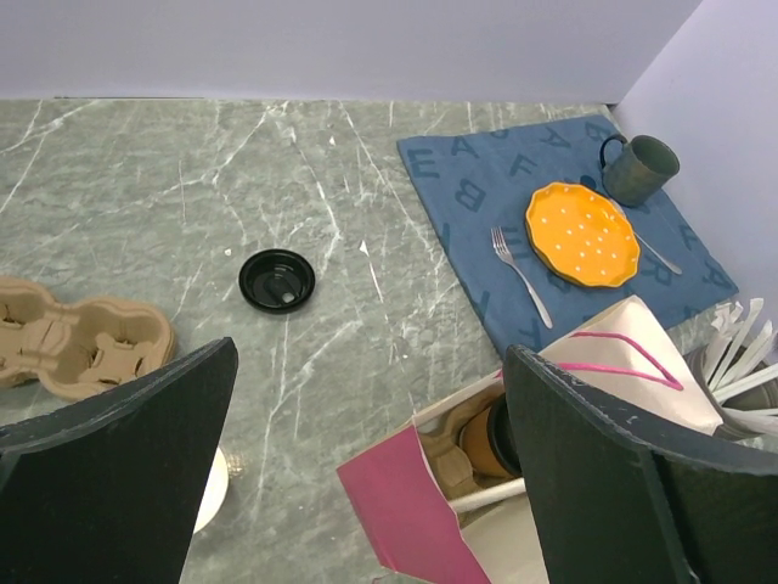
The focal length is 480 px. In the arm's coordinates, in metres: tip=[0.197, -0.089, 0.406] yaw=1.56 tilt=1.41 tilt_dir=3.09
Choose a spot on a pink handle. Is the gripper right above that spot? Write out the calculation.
Pink handle: pixel (669, 382)
Where the gripper would land: (278, 501)
Gap right in the image ~ 0.261 m
Gap up in the image ~ 0.064 m
Image right, in the arm's axes = (cos(yaw), sin(yaw)) = (cos(1.56), sin(1.56)) = (0.011, 1.000)
Image up, in the arm's axes = (-sin(yaw), cos(yaw)) = (-1.000, 0.011)
Move = gap right * image right + gap up * image up = 0.261 * (0.011, 1.000) + 0.064 * (-1.000, 0.011) = (-0.061, 0.262) m
New position = tip + move = (0.197, -0.089) + (-0.061, 0.262) = (0.136, 0.173) m
Distance to move = sqrt((-0.061)**2 + 0.262**2) = 0.269 m
Lined up (within 0.02 m)? 0.269 >= 0.02, so no
